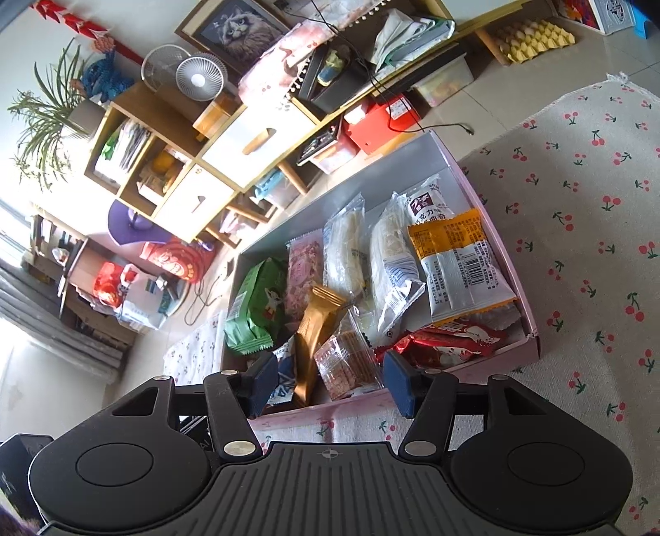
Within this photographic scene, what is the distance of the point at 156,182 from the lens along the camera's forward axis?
3.474 ft

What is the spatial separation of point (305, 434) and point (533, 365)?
0.571 feet

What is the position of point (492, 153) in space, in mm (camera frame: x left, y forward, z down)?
(-141, 226, -115)

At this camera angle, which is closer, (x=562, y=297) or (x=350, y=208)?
(x=562, y=297)

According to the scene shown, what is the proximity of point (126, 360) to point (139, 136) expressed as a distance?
1.920 metres

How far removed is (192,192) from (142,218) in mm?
337

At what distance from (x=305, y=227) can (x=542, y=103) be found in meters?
0.748

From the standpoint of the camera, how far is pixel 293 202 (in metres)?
1.152

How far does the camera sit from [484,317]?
0.474 ft

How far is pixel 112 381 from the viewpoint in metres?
1.941

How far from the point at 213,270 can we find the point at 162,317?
0.590 meters

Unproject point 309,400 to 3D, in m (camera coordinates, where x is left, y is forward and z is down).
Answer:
(0.017, 0.220, 0.088)

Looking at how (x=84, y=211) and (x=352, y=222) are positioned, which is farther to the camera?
(x=84, y=211)

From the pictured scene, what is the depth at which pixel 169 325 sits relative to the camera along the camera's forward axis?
1590mm

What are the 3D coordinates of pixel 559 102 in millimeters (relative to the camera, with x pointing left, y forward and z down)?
(-210, 187, -167)

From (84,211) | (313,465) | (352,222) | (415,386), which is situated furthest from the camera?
(84,211)

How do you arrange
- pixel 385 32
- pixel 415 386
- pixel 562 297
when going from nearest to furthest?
pixel 415 386 → pixel 562 297 → pixel 385 32

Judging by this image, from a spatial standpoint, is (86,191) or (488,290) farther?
(86,191)

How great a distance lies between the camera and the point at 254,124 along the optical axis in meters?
0.844

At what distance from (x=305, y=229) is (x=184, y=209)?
0.979 meters

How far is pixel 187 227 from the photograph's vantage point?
1167 millimetres

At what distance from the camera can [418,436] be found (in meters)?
0.061

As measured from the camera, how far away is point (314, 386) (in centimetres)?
22.5
